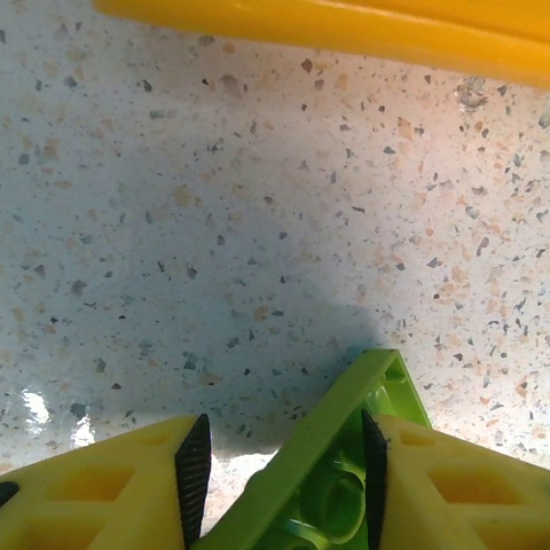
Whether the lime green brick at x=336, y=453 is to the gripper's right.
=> yes
